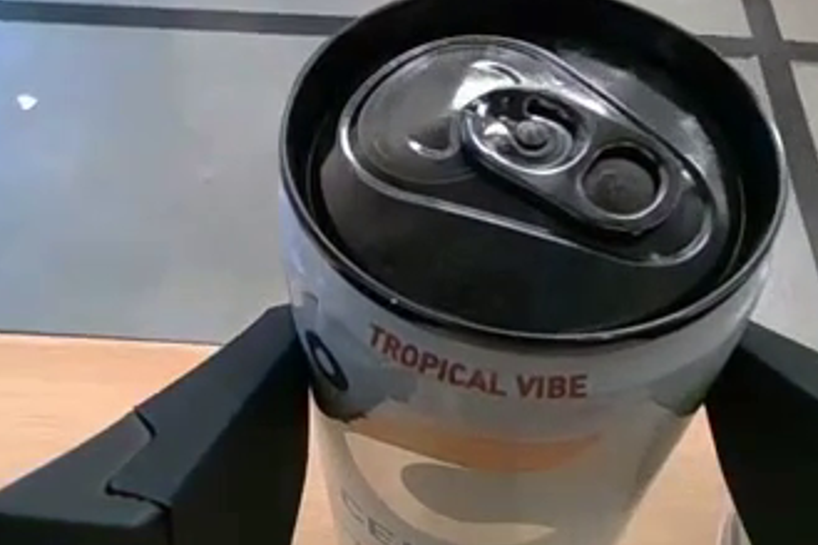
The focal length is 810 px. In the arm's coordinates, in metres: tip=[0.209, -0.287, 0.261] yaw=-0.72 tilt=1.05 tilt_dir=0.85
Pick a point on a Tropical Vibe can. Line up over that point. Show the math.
Tropical Vibe can: pixel (518, 294)
Where the gripper would land: (532, 341)
Offset right in the image ≈ -0.004 m
Offset up in the image ≈ -0.012 m (measured in the arm's xy plane; from this camera angle, the point appears above the landing spot)
Image right, in the arm's axes = (cos(yaw), sin(yaw)) = (cos(-0.72), sin(-0.72)) = (0.752, -0.659)
Image up, in the arm's axes = (-sin(yaw), cos(yaw)) = (0.659, 0.752)
Move = offset right × image right + offset up × image up = -0.004 × (0.752, -0.659) + (-0.012) × (0.659, 0.752) = (-0.011, -0.006) m
New position = tip + move = (0.209, -0.287) + (-0.011, -0.006) = (0.198, -0.293) m
Distance to move = √((-0.011)² + (-0.006)²) = 0.013 m
Lined up before moving (within 0.02 m)? 0.013 < 0.02, so yes
